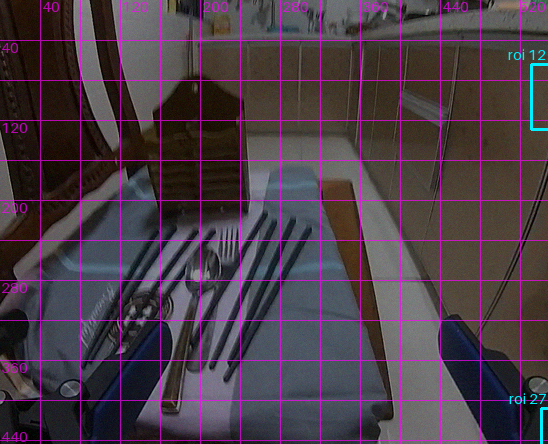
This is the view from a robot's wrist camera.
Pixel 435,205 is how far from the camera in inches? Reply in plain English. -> Judging by eye, pixel 435,205 is 33.7in from the camera.
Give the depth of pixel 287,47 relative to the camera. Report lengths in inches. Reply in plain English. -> Judging by eye, pixel 287,47 is 82.1in from the camera.
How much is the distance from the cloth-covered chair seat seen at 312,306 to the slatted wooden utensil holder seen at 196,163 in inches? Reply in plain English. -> The distance separating the cloth-covered chair seat seen at 312,306 and the slatted wooden utensil holder seen at 196,163 is roughly 10.2in.
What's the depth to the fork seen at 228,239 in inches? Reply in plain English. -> Looking through the camera, the fork seen at 228,239 is about 16.2in away.
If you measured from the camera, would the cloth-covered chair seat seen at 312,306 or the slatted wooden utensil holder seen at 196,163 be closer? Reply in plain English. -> Of the cloth-covered chair seat seen at 312,306 and the slatted wooden utensil holder seen at 196,163, the shallower in depth is the cloth-covered chair seat.
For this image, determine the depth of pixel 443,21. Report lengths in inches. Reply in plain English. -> The distance from the camera to pixel 443,21 comes out to 25.6in.
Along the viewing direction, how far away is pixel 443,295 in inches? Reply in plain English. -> Seen from the camera, pixel 443,295 lies at a depth of 30.8in.
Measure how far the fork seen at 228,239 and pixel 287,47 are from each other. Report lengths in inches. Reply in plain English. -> The straight-line distance between the fork seen at 228,239 and pixel 287,47 is 83.5in.
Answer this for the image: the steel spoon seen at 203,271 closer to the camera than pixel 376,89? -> yes
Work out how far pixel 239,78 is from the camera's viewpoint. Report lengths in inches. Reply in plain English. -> The scene depth at pixel 239,78 is 88.0in.
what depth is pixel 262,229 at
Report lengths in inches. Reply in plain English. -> The camera is separated from pixel 262,229 by 16.9in.
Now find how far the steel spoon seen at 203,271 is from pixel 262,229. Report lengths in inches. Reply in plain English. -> The 3D distance between pixel 262,229 and the steel spoon seen at 203,271 comes to 4.6in.
